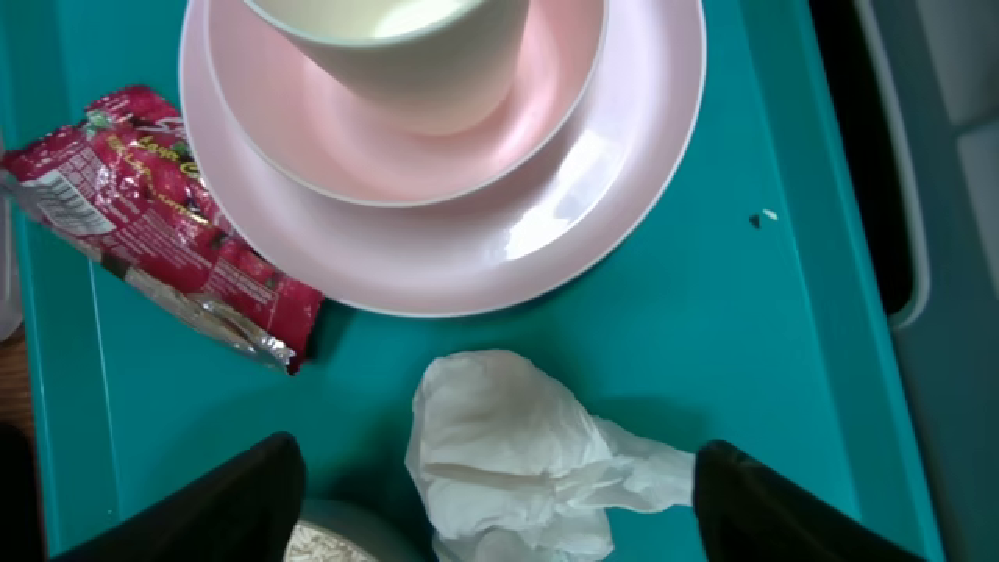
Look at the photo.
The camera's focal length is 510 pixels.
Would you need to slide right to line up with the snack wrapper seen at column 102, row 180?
No

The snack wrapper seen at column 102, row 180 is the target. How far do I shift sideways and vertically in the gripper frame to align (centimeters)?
left by 14.8 and up by 2.4

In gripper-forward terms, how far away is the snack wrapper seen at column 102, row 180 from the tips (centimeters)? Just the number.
11.4

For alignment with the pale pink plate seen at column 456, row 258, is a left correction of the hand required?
Yes

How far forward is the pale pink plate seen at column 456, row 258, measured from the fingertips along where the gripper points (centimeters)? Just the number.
10.0

